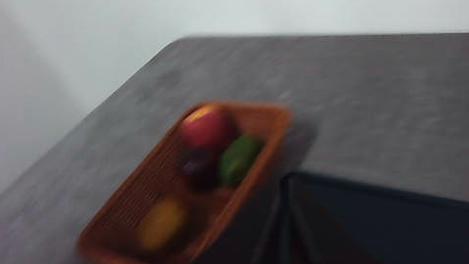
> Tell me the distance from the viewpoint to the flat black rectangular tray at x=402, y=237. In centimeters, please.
About 48.9 cm.
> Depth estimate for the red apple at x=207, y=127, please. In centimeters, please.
About 63.9 cm.
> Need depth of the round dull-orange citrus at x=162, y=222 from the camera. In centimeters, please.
About 53.9 cm.
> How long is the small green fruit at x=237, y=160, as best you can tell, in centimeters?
About 7.4 cm.
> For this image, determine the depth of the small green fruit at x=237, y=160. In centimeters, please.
About 58.3 cm.
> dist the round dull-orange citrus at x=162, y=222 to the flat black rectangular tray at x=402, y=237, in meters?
About 0.283 m.
